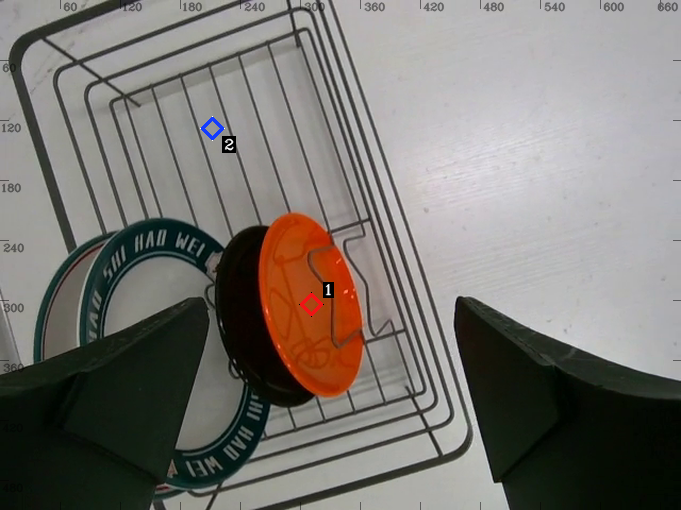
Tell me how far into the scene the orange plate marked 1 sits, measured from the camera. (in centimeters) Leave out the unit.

32.5

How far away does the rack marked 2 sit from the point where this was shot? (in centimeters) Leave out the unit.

41.8

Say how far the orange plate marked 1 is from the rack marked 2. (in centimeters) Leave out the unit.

22.0

